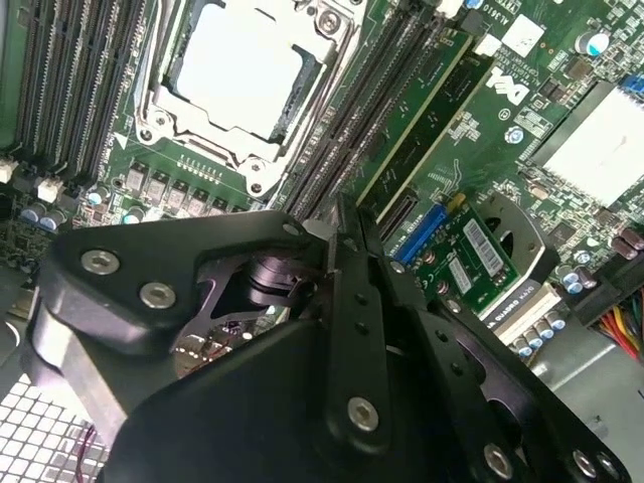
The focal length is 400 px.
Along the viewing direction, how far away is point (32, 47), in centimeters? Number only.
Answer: 16.2
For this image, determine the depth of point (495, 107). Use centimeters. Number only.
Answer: 17.6
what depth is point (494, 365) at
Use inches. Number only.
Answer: 4.2
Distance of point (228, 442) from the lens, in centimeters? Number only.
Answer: 5.8
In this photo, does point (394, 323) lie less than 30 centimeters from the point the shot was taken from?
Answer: yes
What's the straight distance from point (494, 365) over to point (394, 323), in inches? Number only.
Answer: 1.1
